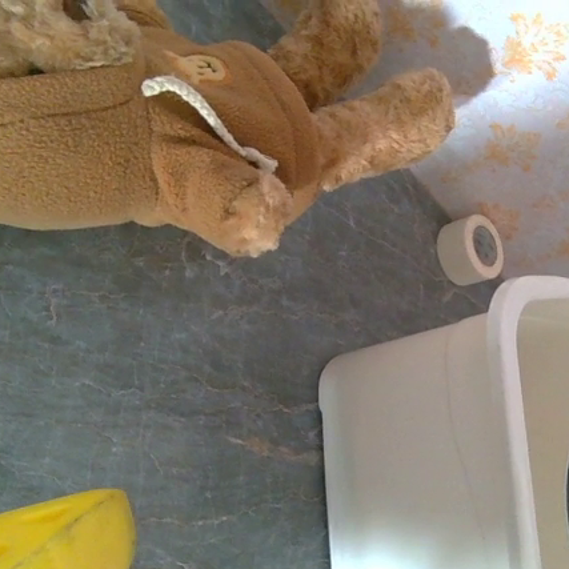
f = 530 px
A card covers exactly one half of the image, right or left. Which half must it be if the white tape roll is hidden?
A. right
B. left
A
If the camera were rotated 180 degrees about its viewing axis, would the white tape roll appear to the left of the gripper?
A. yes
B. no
A
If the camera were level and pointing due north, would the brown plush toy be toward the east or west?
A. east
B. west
B
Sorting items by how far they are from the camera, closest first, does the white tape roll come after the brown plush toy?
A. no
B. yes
B
